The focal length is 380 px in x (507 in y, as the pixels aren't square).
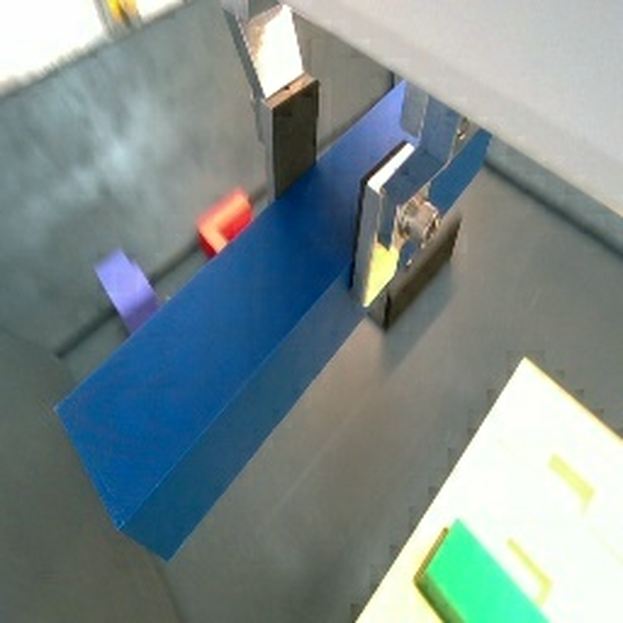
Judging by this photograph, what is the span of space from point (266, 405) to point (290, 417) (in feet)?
0.786

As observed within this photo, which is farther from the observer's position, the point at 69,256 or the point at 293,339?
the point at 69,256

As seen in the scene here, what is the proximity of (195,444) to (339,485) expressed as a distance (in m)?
0.251

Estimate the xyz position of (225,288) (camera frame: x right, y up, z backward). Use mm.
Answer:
(-29, 7, -141)

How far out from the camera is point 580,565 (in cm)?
25.7

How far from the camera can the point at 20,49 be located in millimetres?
436

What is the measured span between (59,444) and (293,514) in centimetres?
21.3

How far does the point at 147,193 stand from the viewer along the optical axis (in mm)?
455

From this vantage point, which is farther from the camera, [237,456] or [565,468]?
[565,468]

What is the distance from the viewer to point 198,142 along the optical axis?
0.482 metres

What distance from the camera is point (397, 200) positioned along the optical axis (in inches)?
4.56

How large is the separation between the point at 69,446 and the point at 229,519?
15.4 cm

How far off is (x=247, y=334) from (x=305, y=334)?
22 millimetres

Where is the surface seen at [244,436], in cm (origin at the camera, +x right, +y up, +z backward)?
(-2.1, -3.2, -13.5)

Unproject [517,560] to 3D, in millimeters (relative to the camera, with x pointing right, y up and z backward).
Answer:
(147, -128, -260)

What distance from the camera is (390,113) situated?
0.187 meters

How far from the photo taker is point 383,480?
34.1 centimetres

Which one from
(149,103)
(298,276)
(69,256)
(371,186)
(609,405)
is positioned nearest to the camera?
(371,186)

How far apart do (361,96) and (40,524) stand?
1.877ft

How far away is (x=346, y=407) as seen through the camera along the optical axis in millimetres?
375

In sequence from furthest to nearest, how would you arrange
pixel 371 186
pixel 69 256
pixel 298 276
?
1. pixel 69 256
2. pixel 298 276
3. pixel 371 186

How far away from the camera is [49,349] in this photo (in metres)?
0.411
